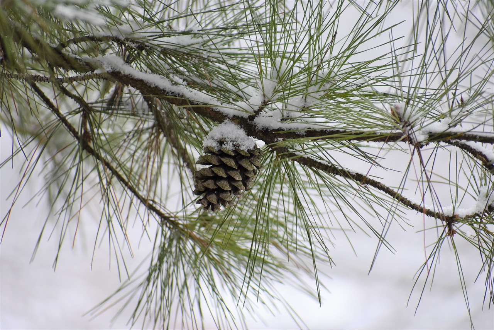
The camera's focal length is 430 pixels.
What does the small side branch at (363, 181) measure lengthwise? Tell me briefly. 16.9 cm or so.
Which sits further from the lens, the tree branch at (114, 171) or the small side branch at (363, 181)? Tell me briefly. Probably the tree branch.
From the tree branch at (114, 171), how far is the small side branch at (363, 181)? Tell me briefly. Best guess: 26.6 cm.
